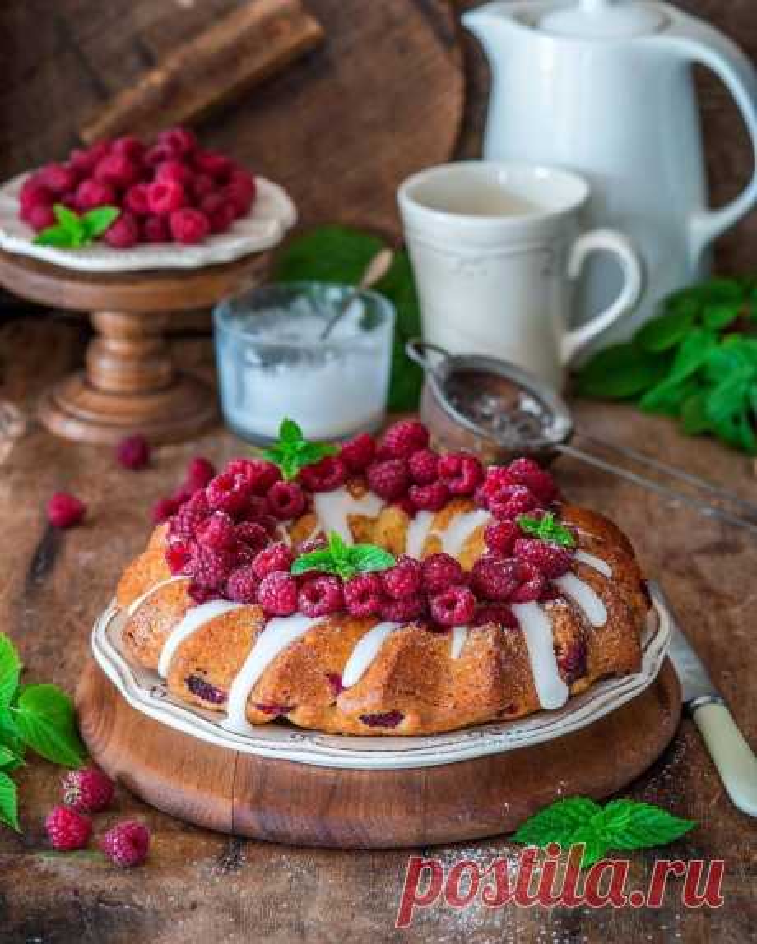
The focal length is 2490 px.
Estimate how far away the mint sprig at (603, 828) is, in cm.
90.9
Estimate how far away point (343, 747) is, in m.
0.921
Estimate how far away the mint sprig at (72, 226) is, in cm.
118.0
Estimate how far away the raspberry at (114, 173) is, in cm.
120.1
